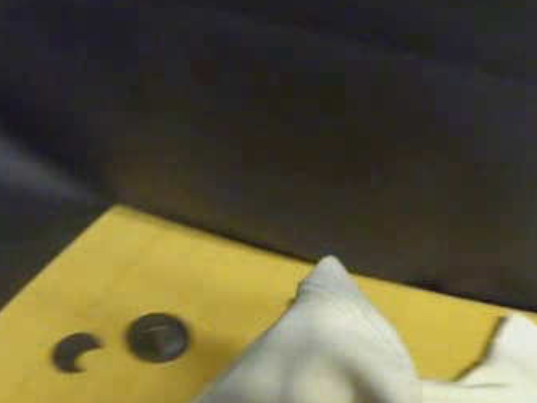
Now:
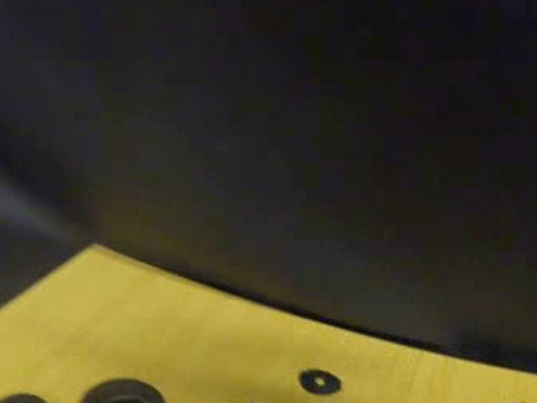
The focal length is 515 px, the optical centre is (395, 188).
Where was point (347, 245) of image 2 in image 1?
[324, 209]
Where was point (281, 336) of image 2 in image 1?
[274, 273]
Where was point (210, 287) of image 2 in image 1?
[217, 238]
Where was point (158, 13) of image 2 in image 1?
[187, 55]
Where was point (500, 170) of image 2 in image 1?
[426, 163]
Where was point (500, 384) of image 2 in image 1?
[441, 312]
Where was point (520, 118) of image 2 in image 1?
[436, 133]
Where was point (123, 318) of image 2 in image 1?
[147, 266]
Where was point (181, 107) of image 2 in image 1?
[204, 116]
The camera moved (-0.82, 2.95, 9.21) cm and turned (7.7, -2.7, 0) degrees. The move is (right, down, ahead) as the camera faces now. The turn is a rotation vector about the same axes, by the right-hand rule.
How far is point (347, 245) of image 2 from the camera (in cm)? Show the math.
Match in image 1: (324, 209)
Lens distortion: too large to triangulate
Estimated depth ≈ 23.9 cm
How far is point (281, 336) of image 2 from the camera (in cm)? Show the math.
Match in image 1: (274, 273)
Lens distortion: too large to triangulate
Estimated depth ≈ 30.1 cm
